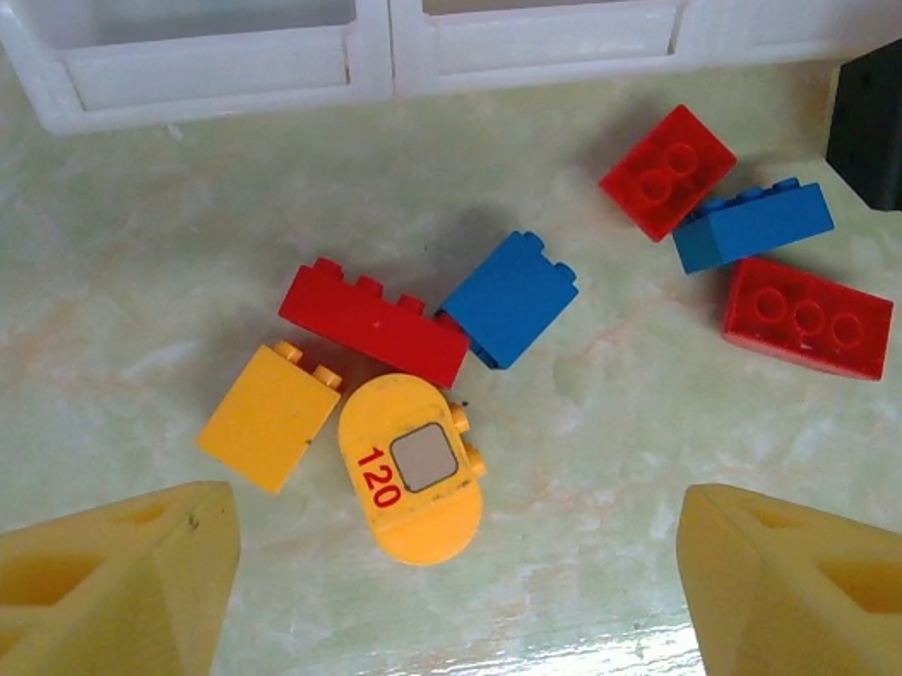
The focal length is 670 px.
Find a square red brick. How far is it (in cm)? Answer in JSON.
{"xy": [668, 171], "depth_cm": 26.1}
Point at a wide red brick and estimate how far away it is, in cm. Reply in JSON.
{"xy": [807, 319], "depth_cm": 25.8}
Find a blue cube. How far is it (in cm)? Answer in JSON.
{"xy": [510, 300], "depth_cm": 23.4}
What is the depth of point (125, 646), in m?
0.064
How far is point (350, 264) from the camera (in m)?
0.262
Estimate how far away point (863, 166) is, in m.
0.241
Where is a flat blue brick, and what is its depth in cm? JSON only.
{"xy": [750, 223], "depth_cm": 24.9}
